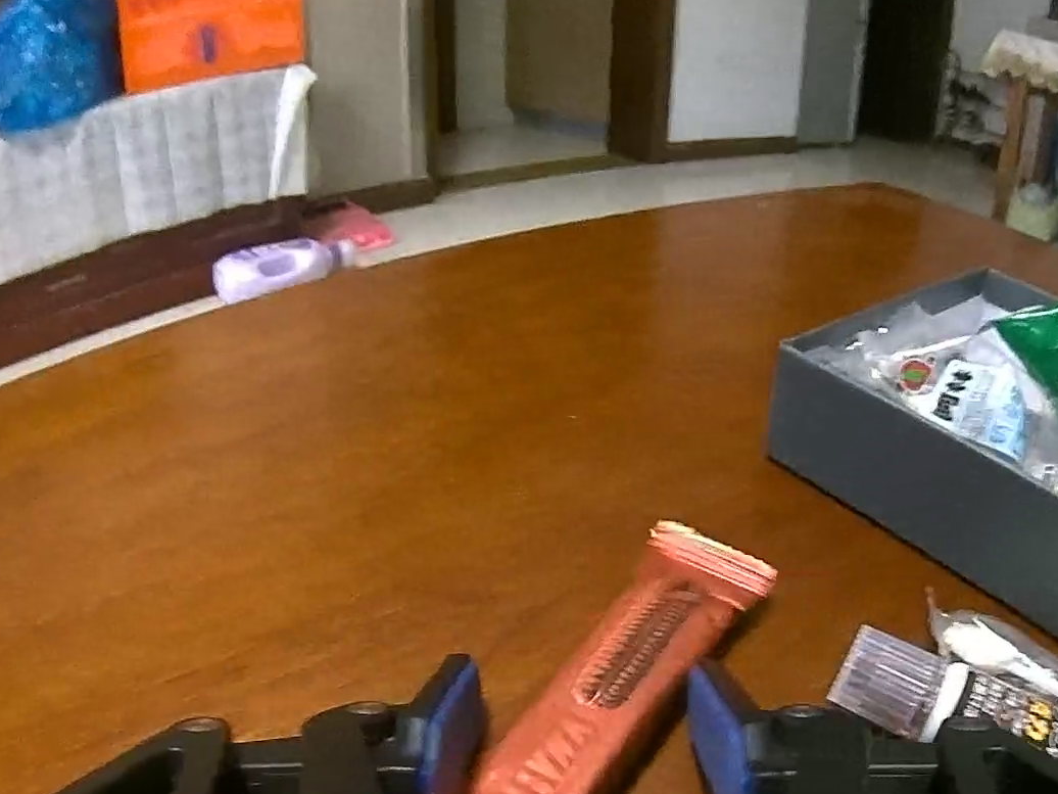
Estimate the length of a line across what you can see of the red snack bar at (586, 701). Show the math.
Real size ≈ 2.5 cm
Endpoints: (554, 678), (642, 742)
Apparent size = sqrt((642 - 554)^2 + (742 - 678)^2) = 109 px
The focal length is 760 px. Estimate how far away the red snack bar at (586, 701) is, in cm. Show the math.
Distance from the camera = focal length * real size / apparent size = 760 * 2.5 / 109 = 17.4 cm
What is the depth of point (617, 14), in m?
2.478
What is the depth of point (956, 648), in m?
0.183
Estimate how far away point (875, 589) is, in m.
0.224
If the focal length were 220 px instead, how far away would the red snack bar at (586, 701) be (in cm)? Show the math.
Distance from the camera = focal length * real size / apparent size = 220 * 2.5 / 109 = 5.0 cm
